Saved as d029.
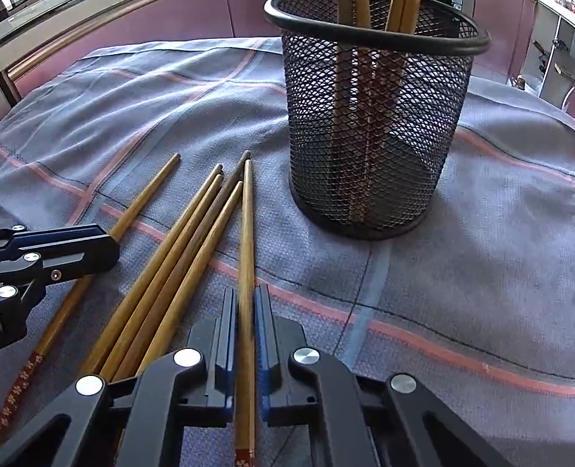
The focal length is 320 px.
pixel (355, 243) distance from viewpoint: 14.6 centimeters
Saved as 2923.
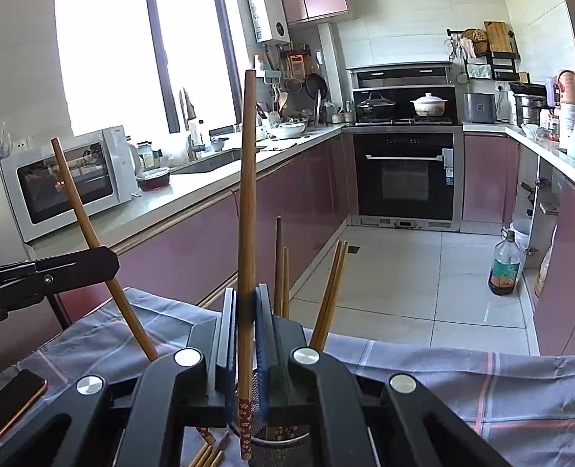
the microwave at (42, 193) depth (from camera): 67.4 centimeters
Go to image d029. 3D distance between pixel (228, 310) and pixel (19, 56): 62.6 centimeters
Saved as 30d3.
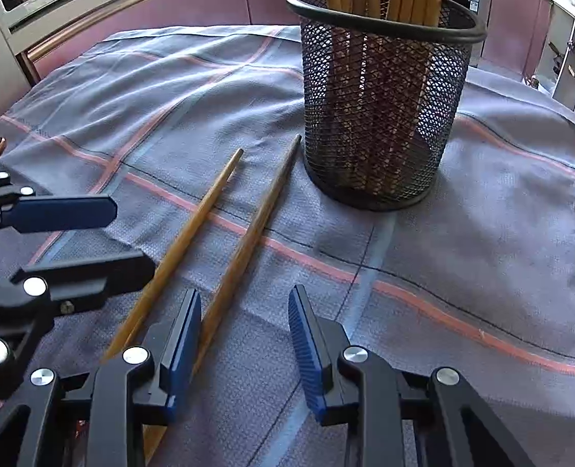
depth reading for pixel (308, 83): 13.3 centimeters
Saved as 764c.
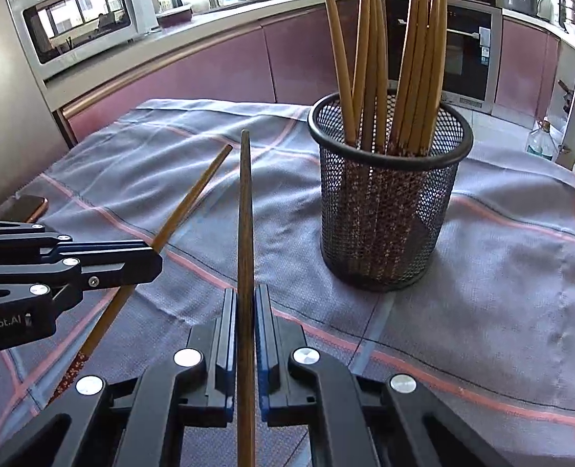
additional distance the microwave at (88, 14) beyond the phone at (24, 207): 25.0 centimeters
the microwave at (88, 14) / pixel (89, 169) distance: 57.8 centimeters
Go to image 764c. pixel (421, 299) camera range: 18.0 centimeters
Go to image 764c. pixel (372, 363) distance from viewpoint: 15.5 centimeters
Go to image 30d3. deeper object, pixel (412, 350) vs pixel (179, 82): pixel (179, 82)
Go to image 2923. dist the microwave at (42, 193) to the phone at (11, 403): 62.0 centimeters
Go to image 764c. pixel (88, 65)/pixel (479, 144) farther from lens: pixel (88, 65)
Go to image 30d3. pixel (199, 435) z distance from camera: 10.0 centimeters
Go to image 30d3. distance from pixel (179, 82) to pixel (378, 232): 20.6 centimeters
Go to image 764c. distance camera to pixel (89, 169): 32.4 centimeters
